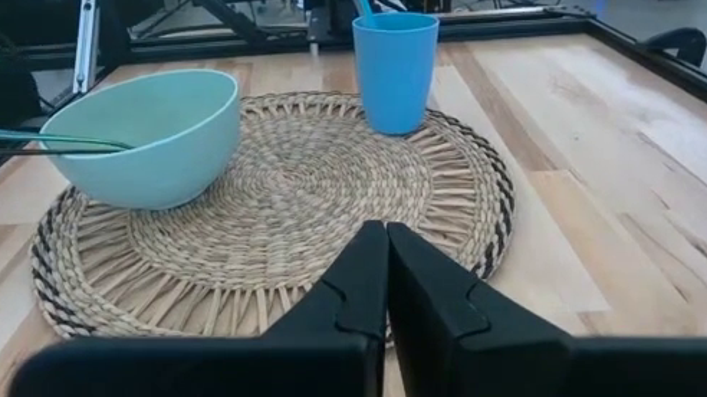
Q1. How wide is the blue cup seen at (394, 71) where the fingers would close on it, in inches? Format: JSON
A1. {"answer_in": 2.8}

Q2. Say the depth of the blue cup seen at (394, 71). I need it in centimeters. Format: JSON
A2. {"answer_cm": 41.7}

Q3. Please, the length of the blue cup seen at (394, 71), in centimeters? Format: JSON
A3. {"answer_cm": 12.0}

